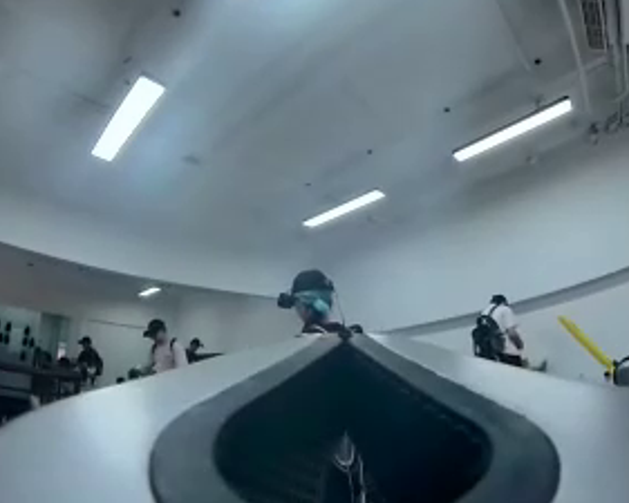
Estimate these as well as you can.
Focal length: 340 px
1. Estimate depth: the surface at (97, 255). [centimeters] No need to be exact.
Approximately 364 cm
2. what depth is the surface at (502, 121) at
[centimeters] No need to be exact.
Approximately 333 cm
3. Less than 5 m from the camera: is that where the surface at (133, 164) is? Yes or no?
Yes
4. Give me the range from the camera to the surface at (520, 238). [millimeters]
Approximately 3775 mm
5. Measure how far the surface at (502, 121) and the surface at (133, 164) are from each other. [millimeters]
Approximately 4531 mm
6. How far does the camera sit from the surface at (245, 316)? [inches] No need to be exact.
Approximately 274 in
